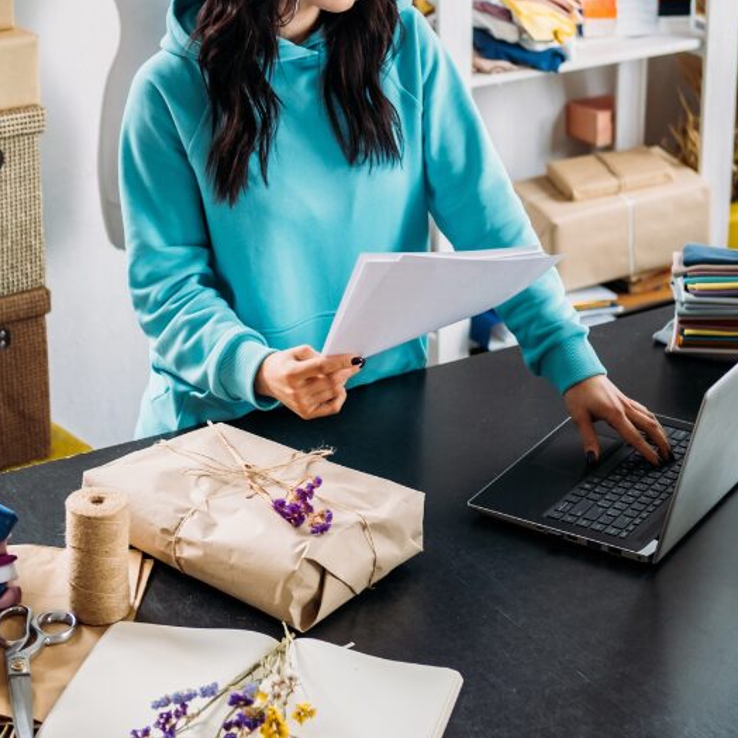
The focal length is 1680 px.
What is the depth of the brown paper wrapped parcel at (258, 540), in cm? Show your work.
Edge pixels: (117, 458), (386, 577)
Real span: about 29.9 cm
Span in pixels = sqrt((386 - 117)^2 + (577 - 458)^2) = 294 px
Distance = focal length * real span / span in pixels = 1680 * 29.9 / 294 = 170.9 cm
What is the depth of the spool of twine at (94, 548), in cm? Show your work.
Edge pixels: (95, 487), (100, 626)
Real span: about 13.4 cm
Span in pixels = sqrt((100 - 95)^2 + (626 - 487)^2) = 139 px
Distance = focal length * real span / span in pixels = 1680 * 13.4 / 139 = 162.0 cm
